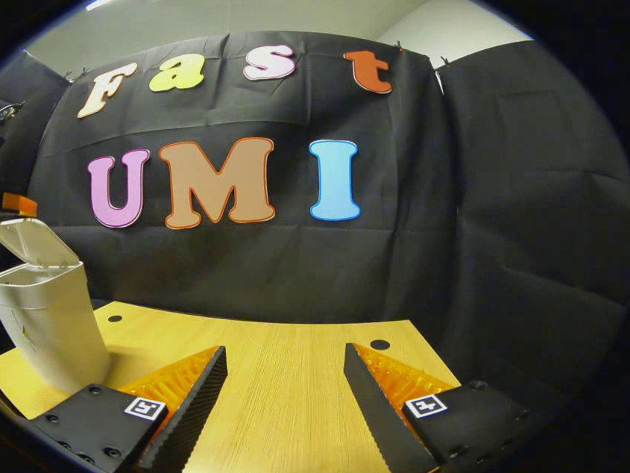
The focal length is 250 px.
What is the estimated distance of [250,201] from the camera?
742 mm

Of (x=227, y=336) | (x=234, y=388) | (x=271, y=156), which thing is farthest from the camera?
(x=271, y=156)

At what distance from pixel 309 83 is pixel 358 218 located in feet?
1.90

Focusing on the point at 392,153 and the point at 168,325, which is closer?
the point at 168,325

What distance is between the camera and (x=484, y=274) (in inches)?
27.53

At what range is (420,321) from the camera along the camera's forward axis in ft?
2.69

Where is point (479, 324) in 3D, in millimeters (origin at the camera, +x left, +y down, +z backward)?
(-611, 327, -681)

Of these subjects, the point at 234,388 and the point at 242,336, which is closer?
the point at 234,388

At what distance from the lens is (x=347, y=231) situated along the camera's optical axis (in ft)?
2.54

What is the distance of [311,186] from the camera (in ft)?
2.49

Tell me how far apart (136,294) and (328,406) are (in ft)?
2.61

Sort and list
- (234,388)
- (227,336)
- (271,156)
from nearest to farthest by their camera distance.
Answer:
(234,388)
(227,336)
(271,156)

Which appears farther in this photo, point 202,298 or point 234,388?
point 202,298

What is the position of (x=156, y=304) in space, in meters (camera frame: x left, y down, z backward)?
(0.574, 0.273, -0.726)

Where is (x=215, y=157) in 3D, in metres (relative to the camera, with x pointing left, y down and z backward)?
(0.309, -0.303, -0.717)

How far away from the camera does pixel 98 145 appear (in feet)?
2.00

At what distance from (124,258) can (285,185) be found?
2.135 feet

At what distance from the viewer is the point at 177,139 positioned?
693mm

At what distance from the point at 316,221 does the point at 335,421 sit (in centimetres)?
61.5

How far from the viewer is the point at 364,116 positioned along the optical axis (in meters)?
0.76

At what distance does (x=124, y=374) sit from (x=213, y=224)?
56.6cm

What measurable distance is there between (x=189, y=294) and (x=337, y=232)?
1.811 feet

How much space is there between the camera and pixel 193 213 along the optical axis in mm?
715
